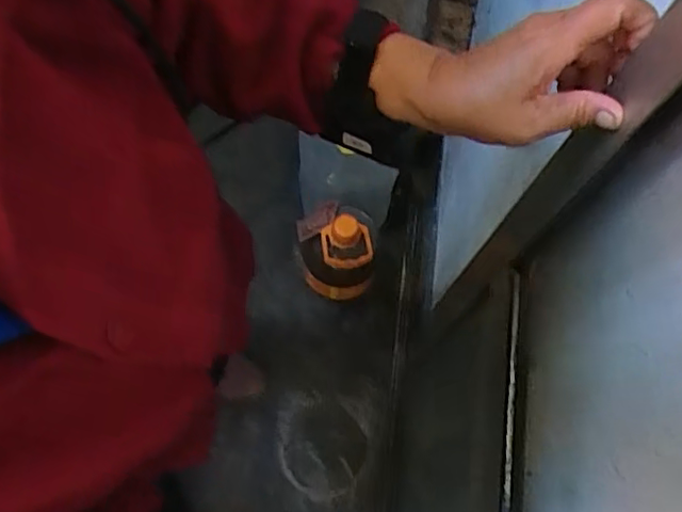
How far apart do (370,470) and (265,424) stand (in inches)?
8.97

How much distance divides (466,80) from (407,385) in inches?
37.31

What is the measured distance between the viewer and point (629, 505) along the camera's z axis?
36.9 centimetres

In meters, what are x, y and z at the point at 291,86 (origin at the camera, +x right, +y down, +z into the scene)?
(-0.031, -0.105, 0.395)

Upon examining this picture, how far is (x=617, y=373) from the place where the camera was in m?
0.409

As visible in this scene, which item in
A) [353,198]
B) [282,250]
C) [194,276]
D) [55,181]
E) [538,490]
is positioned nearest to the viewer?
[55,181]

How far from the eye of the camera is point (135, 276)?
0.295m

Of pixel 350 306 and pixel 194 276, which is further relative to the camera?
pixel 350 306

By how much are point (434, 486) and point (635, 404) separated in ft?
2.920

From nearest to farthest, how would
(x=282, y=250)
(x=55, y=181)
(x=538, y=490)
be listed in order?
(x=55, y=181)
(x=538, y=490)
(x=282, y=250)

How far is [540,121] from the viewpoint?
1.207 ft

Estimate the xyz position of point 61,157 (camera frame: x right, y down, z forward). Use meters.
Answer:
(-0.111, -0.039, 0.252)

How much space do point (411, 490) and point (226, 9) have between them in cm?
104.8

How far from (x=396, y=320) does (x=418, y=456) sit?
0.866 feet

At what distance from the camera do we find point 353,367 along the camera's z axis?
1.289m

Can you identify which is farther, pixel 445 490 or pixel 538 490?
pixel 445 490

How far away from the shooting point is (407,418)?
4.089 ft

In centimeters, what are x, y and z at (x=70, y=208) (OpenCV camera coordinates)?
(-10.9, -1.9, 25.6)

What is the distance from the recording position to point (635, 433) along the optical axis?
378mm

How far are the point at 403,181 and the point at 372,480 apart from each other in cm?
60.9

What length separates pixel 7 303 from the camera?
0.705 ft

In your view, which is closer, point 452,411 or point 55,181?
point 55,181

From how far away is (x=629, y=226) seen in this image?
387 millimetres
